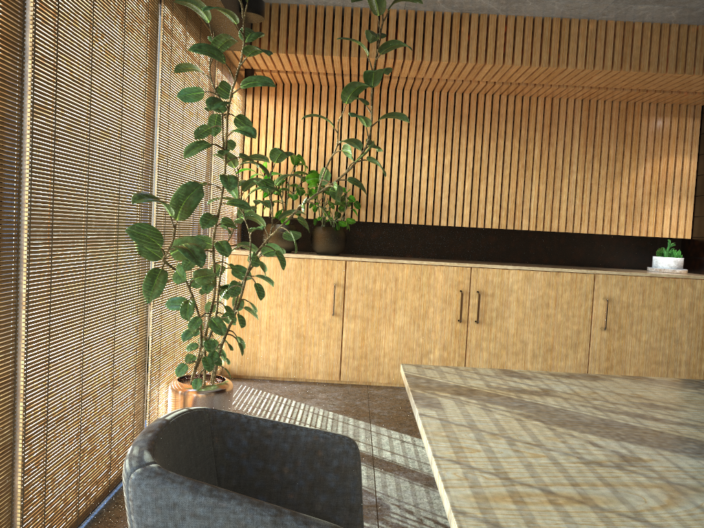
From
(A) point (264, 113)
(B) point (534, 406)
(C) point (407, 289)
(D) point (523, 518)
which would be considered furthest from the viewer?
(A) point (264, 113)

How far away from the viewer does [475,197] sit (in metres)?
6.57

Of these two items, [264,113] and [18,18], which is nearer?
[18,18]

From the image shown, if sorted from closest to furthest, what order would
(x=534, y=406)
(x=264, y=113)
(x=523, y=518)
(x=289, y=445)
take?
(x=523, y=518)
(x=289, y=445)
(x=534, y=406)
(x=264, y=113)

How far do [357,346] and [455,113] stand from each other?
2700mm

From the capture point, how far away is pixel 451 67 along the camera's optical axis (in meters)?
5.53

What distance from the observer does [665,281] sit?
6.00m

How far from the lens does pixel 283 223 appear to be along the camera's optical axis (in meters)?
4.08

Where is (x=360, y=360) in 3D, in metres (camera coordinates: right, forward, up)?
(0.09, 6.06, -0.96)

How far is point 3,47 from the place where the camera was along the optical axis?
2124 millimetres

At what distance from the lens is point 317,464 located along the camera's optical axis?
203cm

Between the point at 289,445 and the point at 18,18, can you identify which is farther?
the point at 18,18

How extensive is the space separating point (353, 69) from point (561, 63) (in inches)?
74.1

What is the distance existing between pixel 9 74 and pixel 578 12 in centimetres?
461

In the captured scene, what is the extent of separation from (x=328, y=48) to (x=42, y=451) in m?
4.05

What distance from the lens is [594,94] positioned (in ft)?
20.5

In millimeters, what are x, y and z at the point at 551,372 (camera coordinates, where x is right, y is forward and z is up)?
(904, 2769, -495)

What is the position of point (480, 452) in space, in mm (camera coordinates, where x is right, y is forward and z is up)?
(358, 1693, -522)

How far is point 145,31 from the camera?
11.5ft

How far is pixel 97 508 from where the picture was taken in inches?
126

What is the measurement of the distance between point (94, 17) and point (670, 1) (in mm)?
4369

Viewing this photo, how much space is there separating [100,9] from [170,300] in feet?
5.92
